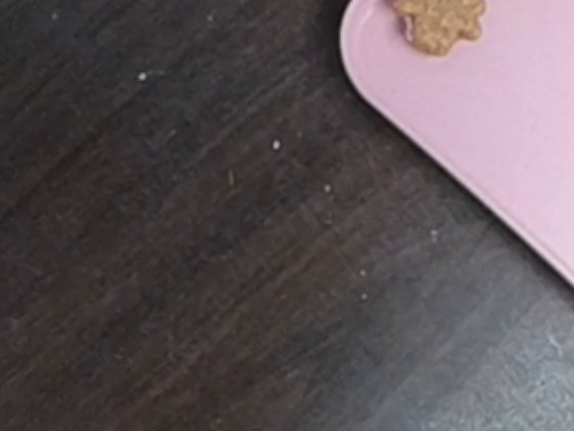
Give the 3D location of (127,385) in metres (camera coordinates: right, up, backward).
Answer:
(-0.066, -0.069, -0.269)

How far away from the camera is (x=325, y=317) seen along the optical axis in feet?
0.91

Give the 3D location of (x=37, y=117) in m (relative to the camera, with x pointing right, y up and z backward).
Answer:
(-0.106, 0.042, -0.273)

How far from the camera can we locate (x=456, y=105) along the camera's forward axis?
28.3cm

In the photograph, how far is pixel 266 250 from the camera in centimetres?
27.7

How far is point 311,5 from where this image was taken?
0.934 feet

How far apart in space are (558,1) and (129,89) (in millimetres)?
199

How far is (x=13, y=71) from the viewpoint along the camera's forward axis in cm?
27.3

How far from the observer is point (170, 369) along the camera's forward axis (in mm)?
271

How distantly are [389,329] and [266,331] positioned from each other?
51 mm

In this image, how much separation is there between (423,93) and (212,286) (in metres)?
0.12

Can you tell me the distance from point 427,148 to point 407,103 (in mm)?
23

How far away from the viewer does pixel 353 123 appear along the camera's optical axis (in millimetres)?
283

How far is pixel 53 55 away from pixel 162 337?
0.13 meters

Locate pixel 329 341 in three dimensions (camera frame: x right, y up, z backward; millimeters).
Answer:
(17, -52, -276)

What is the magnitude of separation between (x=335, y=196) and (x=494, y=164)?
7.1 cm

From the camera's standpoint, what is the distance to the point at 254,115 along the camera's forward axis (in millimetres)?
280

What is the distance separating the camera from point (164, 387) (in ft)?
0.89
